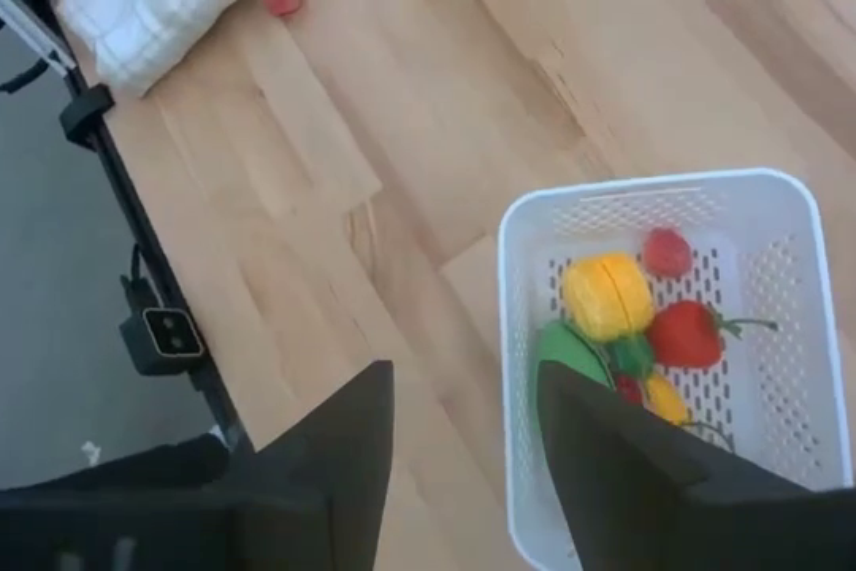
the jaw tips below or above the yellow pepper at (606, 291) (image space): below
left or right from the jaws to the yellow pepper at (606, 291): right
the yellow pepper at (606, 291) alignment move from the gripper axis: right by 0.094 metres / down by 0.048 metres
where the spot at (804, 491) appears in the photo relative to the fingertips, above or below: below
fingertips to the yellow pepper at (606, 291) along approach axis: 0.180 metres
